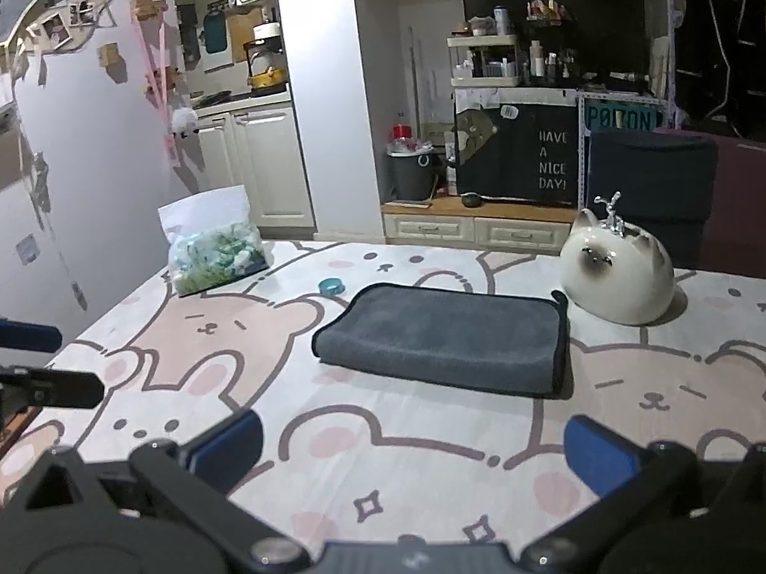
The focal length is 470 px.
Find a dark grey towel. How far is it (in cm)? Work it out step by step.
Location: (423, 334)
Edge pixels: (315, 333), (567, 345)
Size in pixels = √((567 − 315)² + (345 − 333)²) = 252 px
Physical size ≈ 30.6 cm
Depth = focal length × physical size / size in pixels = 470 × 30.6 / 252 = 57.1 cm
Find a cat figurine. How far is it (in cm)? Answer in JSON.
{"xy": [615, 270], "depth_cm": 55.5}
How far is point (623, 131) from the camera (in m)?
1.146
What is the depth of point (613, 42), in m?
1.937
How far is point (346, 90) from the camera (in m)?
2.153
